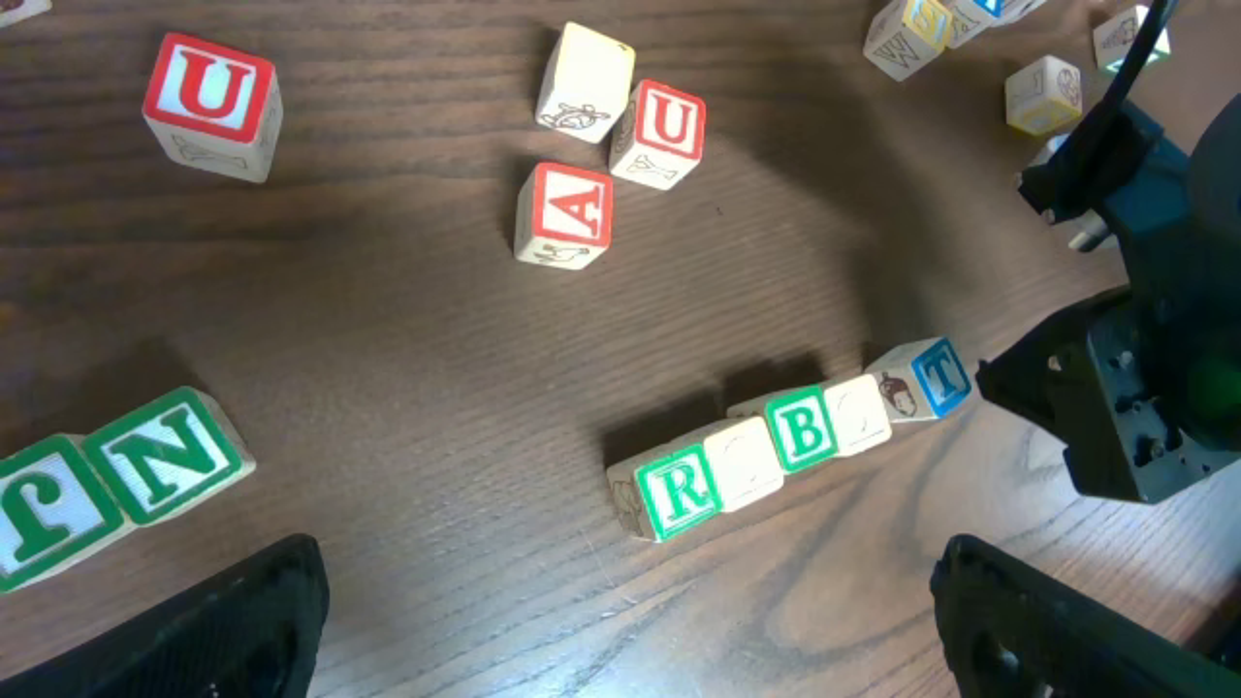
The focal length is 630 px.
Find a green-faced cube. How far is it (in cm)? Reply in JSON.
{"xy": [165, 456], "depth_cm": 17.3}
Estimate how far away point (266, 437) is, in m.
0.21
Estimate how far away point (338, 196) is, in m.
0.23
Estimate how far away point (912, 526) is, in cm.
31.1
